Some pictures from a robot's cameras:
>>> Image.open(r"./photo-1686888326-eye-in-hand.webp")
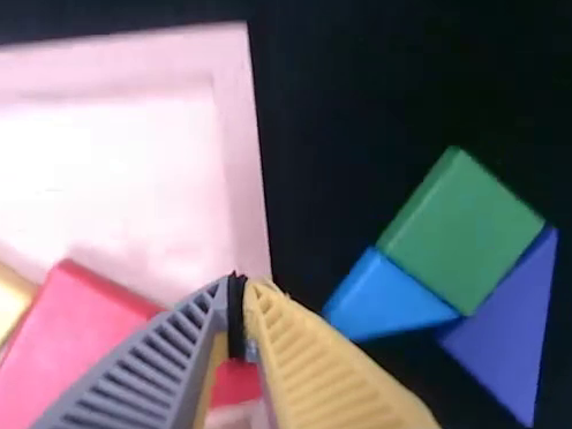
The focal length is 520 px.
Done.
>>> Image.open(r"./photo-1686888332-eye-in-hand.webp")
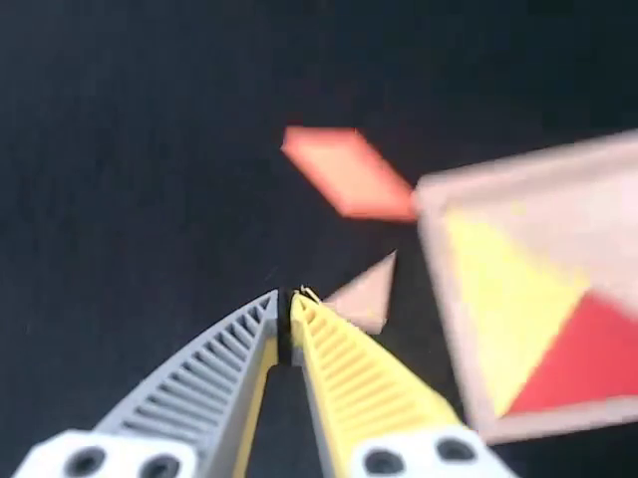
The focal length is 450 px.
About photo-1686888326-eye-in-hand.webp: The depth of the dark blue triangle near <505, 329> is 0.16m.
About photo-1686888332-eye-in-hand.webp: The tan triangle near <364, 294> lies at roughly 0.20m from the camera.
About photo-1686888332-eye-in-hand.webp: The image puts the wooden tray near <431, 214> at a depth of 0.21m.
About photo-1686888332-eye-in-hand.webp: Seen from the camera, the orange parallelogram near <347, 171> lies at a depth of 0.21m.
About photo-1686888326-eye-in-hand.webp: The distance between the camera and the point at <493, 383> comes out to 0.16m.
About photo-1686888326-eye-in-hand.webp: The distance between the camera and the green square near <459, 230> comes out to 0.15m.
